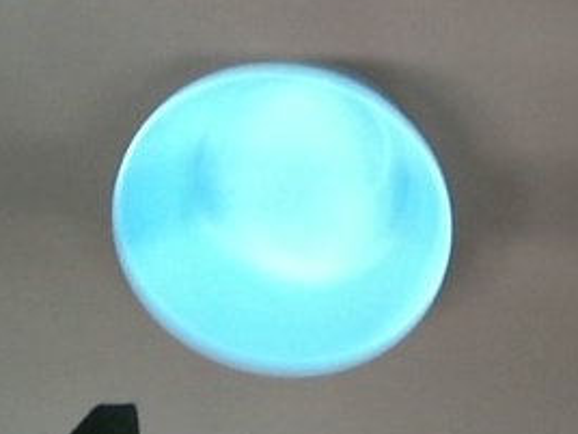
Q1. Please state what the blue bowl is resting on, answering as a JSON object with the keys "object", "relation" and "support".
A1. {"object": "blue bowl", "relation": "on", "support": "plain greyish-brown surface"}

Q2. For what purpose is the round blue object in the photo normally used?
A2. Holding or serving food

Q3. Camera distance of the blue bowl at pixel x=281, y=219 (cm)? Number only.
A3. 35

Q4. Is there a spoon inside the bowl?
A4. No, there is no spoon inside the bowl.

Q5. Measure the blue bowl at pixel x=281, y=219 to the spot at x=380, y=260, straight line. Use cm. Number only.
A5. 4

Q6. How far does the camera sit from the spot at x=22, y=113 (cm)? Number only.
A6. 35

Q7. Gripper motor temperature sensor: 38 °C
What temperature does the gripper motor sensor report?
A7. 38 °C

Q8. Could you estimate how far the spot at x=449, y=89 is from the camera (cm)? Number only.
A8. 31

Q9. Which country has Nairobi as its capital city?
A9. Nairobi is the capital city of Kenya.

